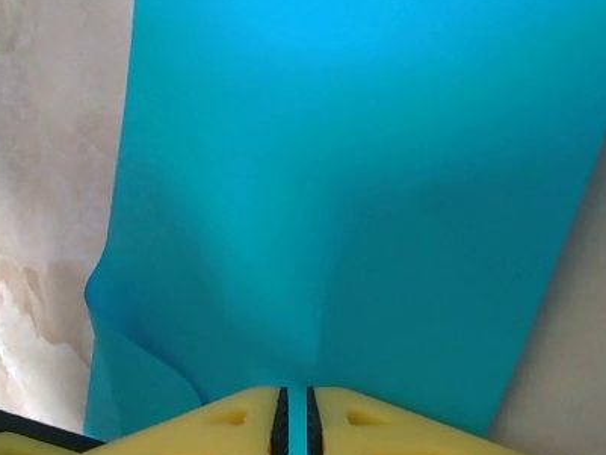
[request] how far apart the spot at pixel (x=325, y=88) and the spot at pixel (x=469, y=55)
(1) 2.4 cm
(2) 4.6 cm
[reply] (1) 2.4 cm
[request] How far is the spot at pixel (x=408, y=236) from where the picture was taken?
(1) 14.7 cm
(2) 8.5 cm
(3) 25.5 cm
(4) 4.9 cm
[reply] (2) 8.5 cm
[request] When you look at this photo, can you tell me which of the two, the spot at pixel (x=325, y=88) or the spot at pixel (x=139, y=381), is positioned farther away from the camera that took it?
(1) the spot at pixel (x=325, y=88)
(2) the spot at pixel (x=139, y=381)
[reply] (2) the spot at pixel (x=139, y=381)
[request] Depth reading at the spot at pixel (x=34, y=225)?
(1) 17.4 cm
(2) 10.9 cm
[reply] (1) 17.4 cm
[request] Taking depth into account, what's the distance between the spot at pixel (x=34, y=225) and the spot at pixel (x=408, y=236)?
(1) 12.9 cm
(2) 7.1 cm
[reply] (1) 12.9 cm
[request] If you measured straight from the spot at pixel (x=333, y=120) to the spot at pixel (x=23, y=225) with a ruler, what would you get?
(1) 19.4 cm
(2) 12.7 cm
(3) 8.3 cm
(4) 29.6 cm
[reply] (2) 12.7 cm
[request] I want to know how far the spot at pixel (x=23, y=225) is from the camera.
(1) 35.2 cm
(2) 17.9 cm
[reply] (2) 17.9 cm
